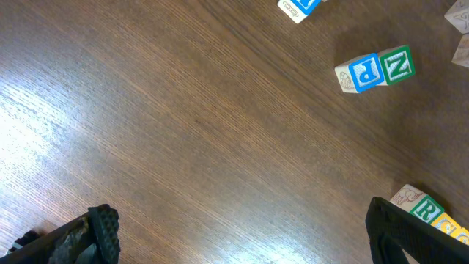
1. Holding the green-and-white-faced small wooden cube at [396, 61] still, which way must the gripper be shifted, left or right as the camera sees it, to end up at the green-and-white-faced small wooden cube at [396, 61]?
Right.
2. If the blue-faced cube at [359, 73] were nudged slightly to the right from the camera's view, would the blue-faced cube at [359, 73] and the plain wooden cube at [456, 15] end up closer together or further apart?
Closer together.
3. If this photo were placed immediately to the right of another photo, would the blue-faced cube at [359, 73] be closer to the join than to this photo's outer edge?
No.
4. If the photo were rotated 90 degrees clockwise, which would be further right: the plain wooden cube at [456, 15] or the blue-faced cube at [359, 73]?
The plain wooden cube.
